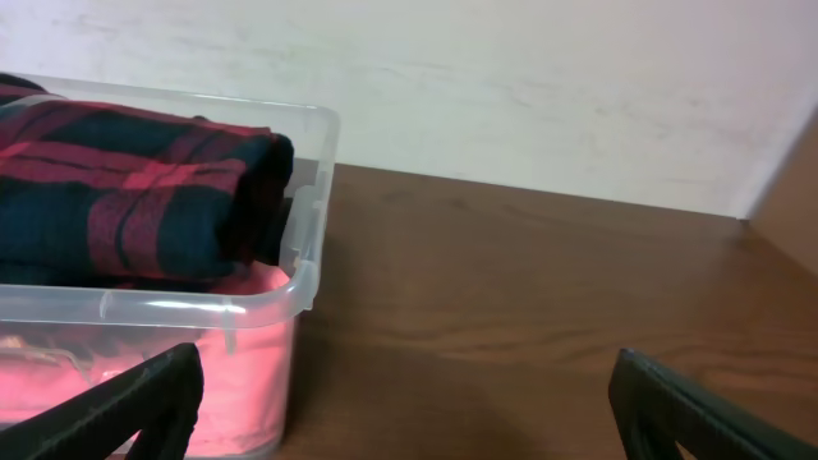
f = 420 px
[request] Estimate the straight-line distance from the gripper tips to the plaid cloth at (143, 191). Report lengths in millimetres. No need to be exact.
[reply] Roughly 145 mm.
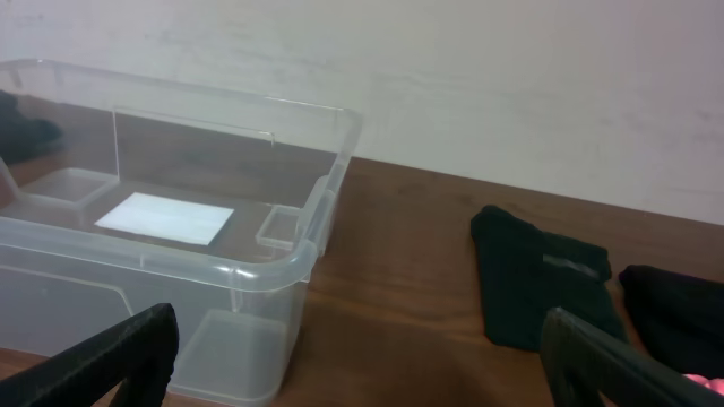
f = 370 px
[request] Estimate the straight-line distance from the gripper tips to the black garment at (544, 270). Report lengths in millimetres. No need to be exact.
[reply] Roughly 326 mm.
